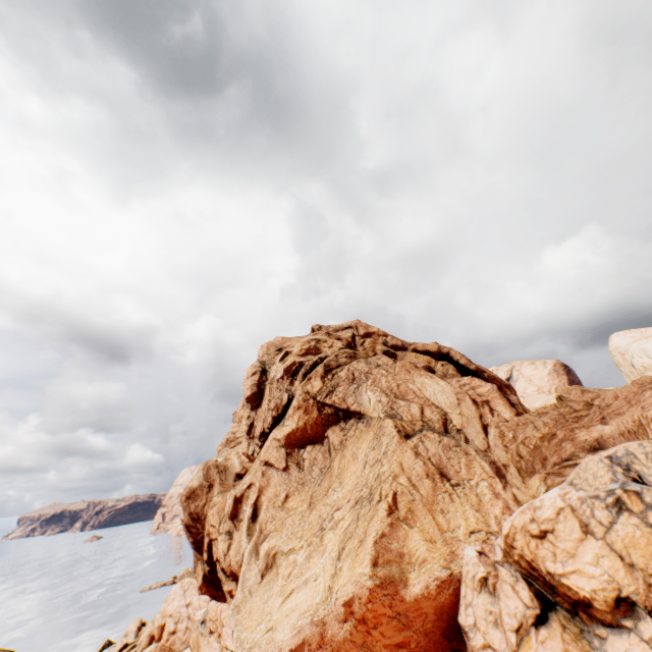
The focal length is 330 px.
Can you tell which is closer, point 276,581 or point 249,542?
point 276,581

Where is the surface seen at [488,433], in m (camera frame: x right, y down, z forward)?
(12.34, 8.16, 24.77)

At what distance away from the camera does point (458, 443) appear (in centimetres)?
2252

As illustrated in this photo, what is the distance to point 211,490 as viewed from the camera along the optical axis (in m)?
36.8

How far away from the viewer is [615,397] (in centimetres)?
2044

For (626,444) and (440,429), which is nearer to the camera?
(626,444)

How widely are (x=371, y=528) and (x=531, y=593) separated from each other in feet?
23.7

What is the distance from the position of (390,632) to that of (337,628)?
8.17ft

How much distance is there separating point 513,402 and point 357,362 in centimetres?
1527

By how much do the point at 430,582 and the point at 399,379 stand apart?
46.3 ft

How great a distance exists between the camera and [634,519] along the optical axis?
510 inches

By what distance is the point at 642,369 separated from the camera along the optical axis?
27.8 meters

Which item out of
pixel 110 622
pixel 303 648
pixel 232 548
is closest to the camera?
pixel 303 648

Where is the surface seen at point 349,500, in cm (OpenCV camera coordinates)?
(145, 1057, 1972)

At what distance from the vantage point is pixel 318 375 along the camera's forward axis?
89.9 ft

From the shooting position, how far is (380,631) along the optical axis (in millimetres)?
15102

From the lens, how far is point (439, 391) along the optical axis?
26938 mm

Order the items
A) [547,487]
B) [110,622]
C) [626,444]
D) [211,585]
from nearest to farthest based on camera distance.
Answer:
[626,444] < [547,487] < [211,585] < [110,622]

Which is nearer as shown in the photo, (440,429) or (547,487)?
(547,487)

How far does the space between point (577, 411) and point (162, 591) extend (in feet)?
310

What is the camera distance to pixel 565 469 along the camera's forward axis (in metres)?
18.9

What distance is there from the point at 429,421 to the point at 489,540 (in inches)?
320

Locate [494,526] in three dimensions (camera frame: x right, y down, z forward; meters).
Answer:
(9.34, 11.09, 18.06)
